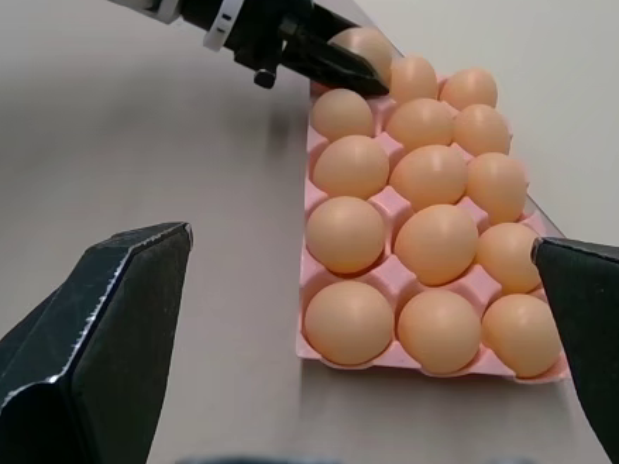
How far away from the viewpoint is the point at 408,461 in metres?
0.261

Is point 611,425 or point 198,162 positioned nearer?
point 611,425

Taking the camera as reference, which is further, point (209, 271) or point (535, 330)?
point (209, 271)

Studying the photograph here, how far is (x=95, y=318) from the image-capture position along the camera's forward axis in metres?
0.066

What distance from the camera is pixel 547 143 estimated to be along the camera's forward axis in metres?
0.429

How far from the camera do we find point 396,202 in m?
0.315

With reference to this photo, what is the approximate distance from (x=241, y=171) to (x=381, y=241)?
12.1 centimetres

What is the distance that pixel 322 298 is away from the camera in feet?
0.884

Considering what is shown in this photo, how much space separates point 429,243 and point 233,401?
0.125 m

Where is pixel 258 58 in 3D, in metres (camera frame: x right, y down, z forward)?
(-0.031, -0.108, 0.344)

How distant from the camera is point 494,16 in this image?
0.549 meters

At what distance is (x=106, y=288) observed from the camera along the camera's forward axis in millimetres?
70

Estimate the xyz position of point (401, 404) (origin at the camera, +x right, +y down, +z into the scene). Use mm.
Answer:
(46, 86, 279)

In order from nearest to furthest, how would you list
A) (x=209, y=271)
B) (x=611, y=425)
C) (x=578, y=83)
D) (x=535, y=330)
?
(x=611, y=425) < (x=535, y=330) < (x=209, y=271) < (x=578, y=83)

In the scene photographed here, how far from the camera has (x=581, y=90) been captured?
1.578 feet

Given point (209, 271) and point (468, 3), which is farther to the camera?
point (468, 3)

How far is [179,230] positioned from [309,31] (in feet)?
0.914

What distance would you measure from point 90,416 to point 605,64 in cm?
57.8

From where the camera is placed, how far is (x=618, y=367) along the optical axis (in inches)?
3.05

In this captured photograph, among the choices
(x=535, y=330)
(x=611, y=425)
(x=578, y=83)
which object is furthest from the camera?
(x=578, y=83)

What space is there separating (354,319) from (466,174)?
122mm

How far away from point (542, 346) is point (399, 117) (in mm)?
166

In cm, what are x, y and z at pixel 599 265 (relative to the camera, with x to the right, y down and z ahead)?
(4.4, 0.5, 8.2)
